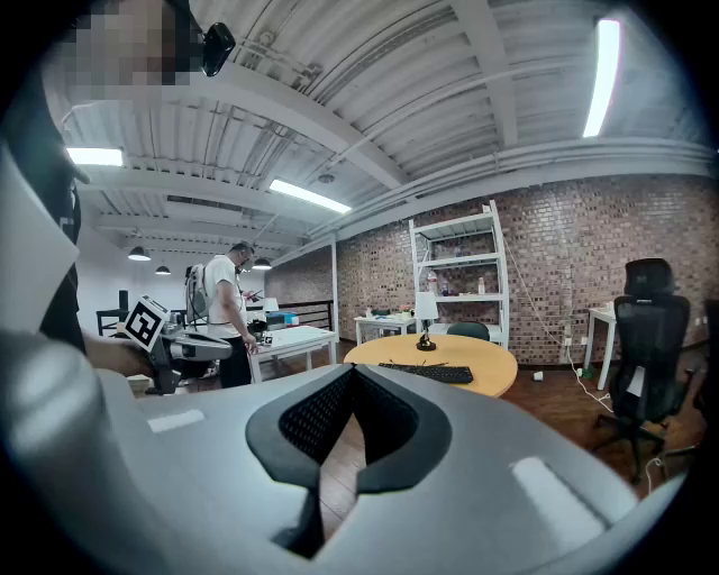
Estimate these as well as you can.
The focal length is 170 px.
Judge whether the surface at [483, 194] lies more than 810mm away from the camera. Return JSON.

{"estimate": true}

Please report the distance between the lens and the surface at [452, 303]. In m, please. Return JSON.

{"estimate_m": 2.312}

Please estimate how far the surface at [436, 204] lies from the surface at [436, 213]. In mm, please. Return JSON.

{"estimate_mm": 144}

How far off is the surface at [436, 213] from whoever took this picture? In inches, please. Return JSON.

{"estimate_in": 97.0}

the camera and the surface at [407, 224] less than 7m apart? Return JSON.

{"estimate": true}

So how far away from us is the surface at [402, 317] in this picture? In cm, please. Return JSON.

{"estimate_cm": 228.3}

